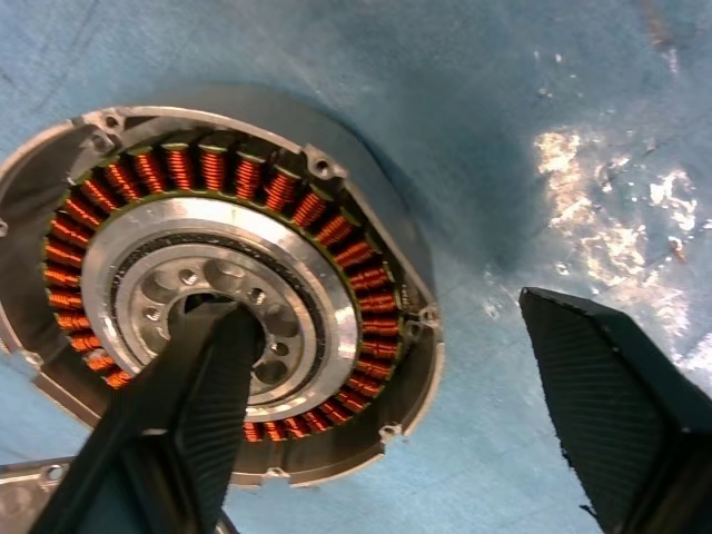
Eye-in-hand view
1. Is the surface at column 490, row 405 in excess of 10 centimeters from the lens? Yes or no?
Yes.
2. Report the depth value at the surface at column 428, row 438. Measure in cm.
14.6 centimeters.
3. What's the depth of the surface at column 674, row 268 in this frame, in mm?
103 millimeters.
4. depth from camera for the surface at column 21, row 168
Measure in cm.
8.2 centimeters.
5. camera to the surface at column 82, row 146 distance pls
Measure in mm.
89 millimeters.
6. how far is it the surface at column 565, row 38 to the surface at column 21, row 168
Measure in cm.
10.6 centimeters.
